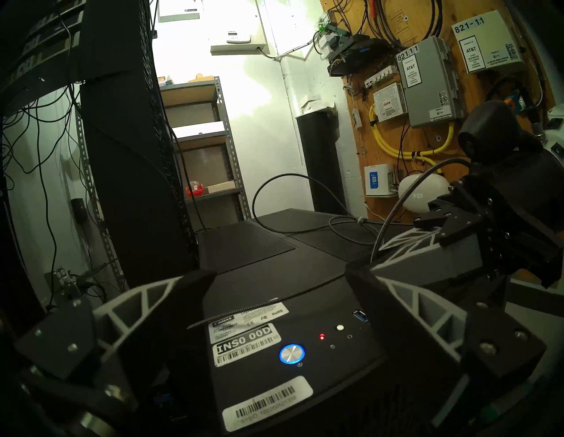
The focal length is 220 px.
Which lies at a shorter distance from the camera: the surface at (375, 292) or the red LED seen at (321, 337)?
the surface at (375, 292)
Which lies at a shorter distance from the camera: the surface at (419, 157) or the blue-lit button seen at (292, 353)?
the blue-lit button seen at (292, 353)
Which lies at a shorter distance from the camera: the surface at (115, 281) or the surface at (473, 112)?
the surface at (473, 112)
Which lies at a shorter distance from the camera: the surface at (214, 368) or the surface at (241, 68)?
the surface at (214, 368)
